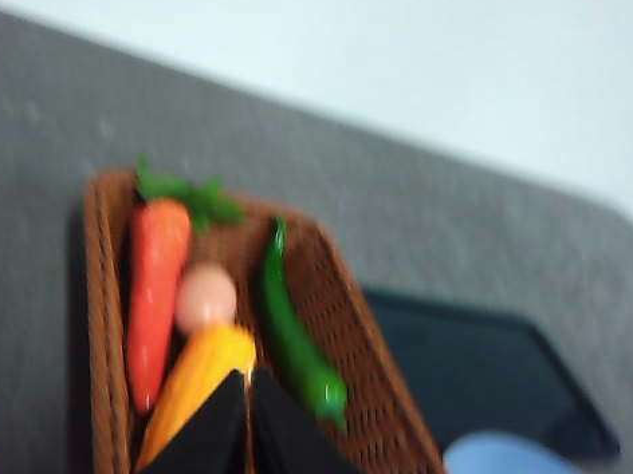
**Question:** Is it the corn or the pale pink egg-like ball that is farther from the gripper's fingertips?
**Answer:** the pale pink egg-like ball

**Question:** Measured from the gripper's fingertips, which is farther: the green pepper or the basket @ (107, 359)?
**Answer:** the green pepper

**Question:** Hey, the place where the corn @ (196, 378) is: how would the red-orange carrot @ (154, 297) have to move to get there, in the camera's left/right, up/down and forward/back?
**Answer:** 1.2 inches to the right, 1.6 inches down, 1.7 inches back

